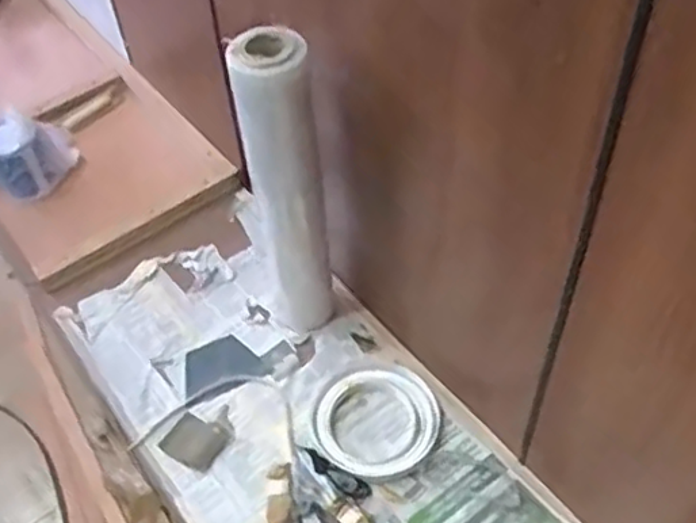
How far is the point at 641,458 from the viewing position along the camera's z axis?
83.8 cm

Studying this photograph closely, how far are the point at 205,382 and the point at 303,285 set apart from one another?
0.22 m

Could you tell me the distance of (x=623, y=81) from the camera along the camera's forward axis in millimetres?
627

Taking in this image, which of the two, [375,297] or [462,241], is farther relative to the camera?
[375,297]

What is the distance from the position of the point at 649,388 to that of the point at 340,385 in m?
0.55

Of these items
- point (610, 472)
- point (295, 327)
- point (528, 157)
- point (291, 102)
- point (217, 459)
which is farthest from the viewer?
point (295, 327)

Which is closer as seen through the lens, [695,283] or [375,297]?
[695,283]

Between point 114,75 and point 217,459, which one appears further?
point 114,75

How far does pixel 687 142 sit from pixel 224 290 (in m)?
0.96

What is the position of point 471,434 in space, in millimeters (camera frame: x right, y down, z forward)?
(183, 255, 1178)

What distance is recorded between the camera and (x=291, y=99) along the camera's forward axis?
1.05m

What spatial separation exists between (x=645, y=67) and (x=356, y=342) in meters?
0.81

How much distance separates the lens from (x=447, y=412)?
47.20 inches

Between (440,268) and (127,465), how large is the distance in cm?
88.4

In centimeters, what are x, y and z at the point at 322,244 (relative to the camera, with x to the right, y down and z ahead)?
(-3.8, -2.6, 120.5)

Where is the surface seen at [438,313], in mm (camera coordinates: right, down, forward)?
(126, 73, 1121)

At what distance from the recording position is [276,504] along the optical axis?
1132mm

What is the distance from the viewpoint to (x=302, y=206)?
1163 mm

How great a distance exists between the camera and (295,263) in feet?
4.09

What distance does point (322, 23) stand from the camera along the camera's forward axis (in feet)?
3.54

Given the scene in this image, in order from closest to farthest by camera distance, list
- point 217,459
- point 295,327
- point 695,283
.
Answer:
point 695,283 → point 217,459 → point 295,327

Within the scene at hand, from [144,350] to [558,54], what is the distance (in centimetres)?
92.3

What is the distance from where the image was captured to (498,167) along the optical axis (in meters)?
0.87
